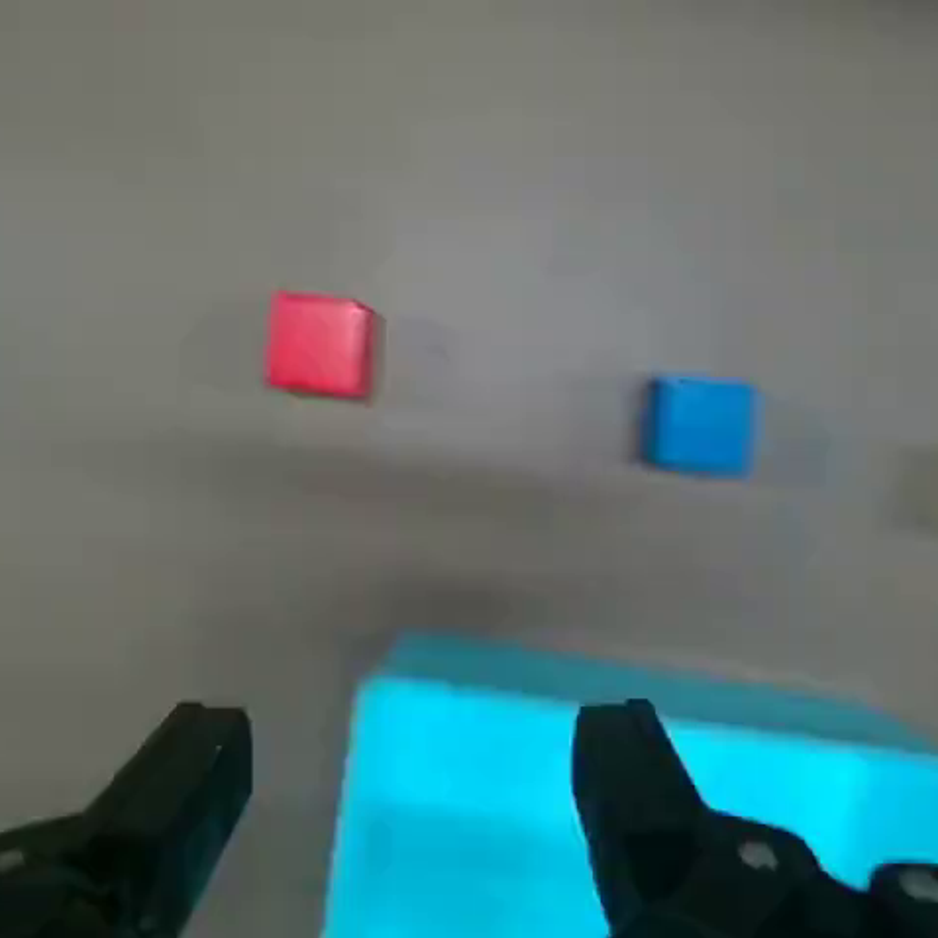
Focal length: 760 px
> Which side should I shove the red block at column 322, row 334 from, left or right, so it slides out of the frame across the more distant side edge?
Left
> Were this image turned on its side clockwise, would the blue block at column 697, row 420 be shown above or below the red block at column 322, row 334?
Below
